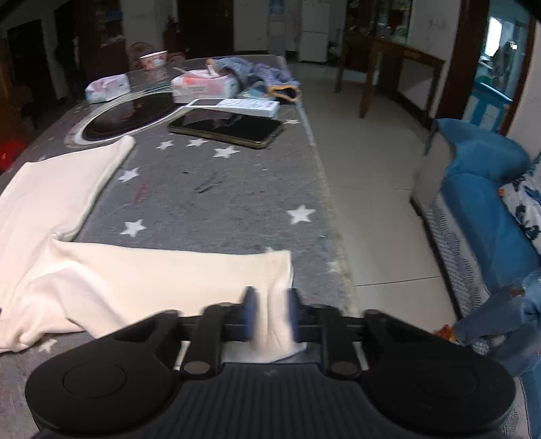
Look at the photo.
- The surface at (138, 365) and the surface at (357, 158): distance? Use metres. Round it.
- 1.68 metres.
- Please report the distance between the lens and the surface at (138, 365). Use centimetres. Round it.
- 5 centimetres.
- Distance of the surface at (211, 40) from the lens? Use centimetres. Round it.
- 341 centimetres.
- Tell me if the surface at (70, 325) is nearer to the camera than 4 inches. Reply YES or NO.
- NO.
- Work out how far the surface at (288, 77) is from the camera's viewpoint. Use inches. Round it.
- 18 inches.
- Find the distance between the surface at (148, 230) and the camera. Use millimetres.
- 210 millimetres.
